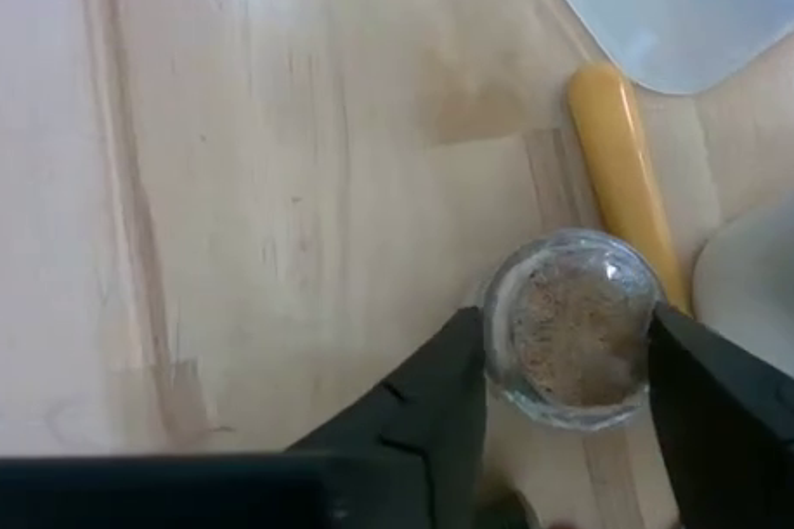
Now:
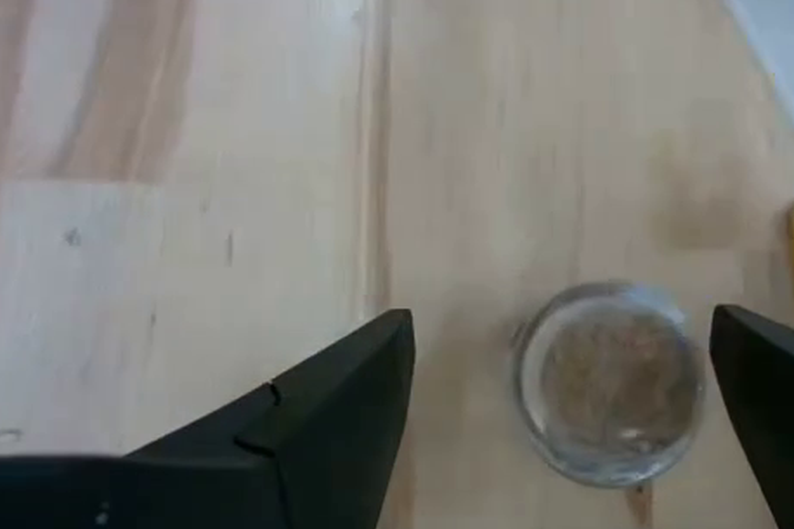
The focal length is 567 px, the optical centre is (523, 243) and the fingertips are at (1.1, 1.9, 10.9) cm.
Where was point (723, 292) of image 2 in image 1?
[511, 176]
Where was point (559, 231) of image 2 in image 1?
[325, 145]
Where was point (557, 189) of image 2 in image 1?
[318, 102]
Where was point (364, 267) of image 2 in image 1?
[121, 214]
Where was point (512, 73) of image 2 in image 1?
out of view
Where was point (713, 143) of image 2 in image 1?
[479, 28]
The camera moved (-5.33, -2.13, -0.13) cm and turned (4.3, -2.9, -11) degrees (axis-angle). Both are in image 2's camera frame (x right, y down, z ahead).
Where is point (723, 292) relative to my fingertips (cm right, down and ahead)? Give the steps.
Match in image 1: (511, 176)
Lens distortion: small
Corrected for the turn = (511, 176) rotated by (-4.3, 2.9, 11) degrees = (548, 220)
Shift in x = 548 - 723 = -175 px
Pixels from centre = 548 - 523 = 25 px
Depth = (focal length · move right - pixels from centre · move ahead) / shift = (567 · (-5.33) - 25 · (-0.13)) / (-175) = (-3022.11 - (-3.25)) / (-175) = -3018.86 / (-175) = 17.3 cm
Right of the camera = (x - centre x) · depth / focal length = (723 - 523) · 17.3 / 567 = 6.1 cm
Down from the camera = (y - centre y) · depth / focal length = (292 - 243) · 17.3 / 567 = 1.5 cm
From the fingertips = (right, down, depth) - fingertips = (6.1, 1.5, 17.3) - (1.1, 1.9, 10.9) = (5.0, -0.4, 6.4) cm
Between the fingers? no
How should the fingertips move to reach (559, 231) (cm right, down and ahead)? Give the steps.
Match in image 1: (325, 145)
Lens distortion: small
Corrected for the turn = (325, 145) rotated by (-4.3, 2.9, 11) degrees = (376, 157)
Shift in x = 376 - 559 = -183 px
Pixels from centre = 376 - 523 = -147 px
Depth = (focal length · move right - pixels from centre · move ahead) / shift = (567 · (-5.33) - (-147) · (-0.13)) / (-183) = (-3022.11 - 19.11) / (-183) = -3041.22 / (-183) = 16.6 cm
Right of the camera = (x - centre x) · depth / focal length = (559 - 523) · 16.6 / 567 = 1.1 cm
Down from the camera = (y - centre y) · depth / focal length = (231 - 243) · 16.6 / 567 = -0.4 cm
From the fingertips = (right, down, depth) - fingertips = (1.1, -0.4, 16.6) - (1.1, 1.9, 10.9) = (0.0, -2.3, 5.7) cm
Between the fingers? no
